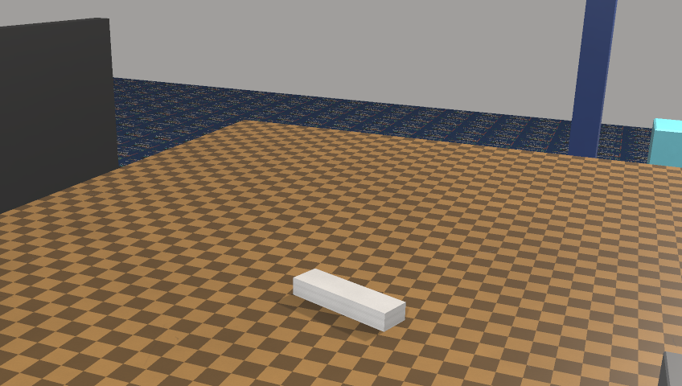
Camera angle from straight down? 73 degrees
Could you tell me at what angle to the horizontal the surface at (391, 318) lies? 90 degrees
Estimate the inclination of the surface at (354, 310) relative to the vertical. 0 degrees
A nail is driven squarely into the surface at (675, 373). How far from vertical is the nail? 0 degrees
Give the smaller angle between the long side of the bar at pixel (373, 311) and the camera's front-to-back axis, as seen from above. 50 degrees
